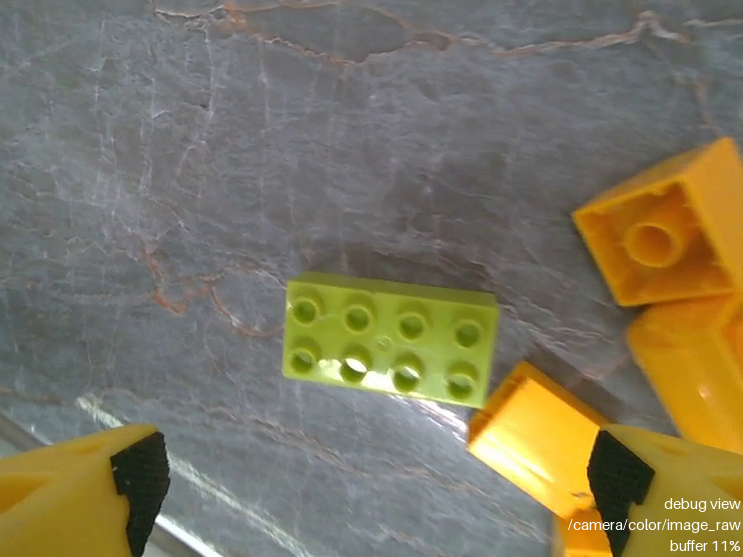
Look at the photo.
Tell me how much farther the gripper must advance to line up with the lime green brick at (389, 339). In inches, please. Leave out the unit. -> 1.8
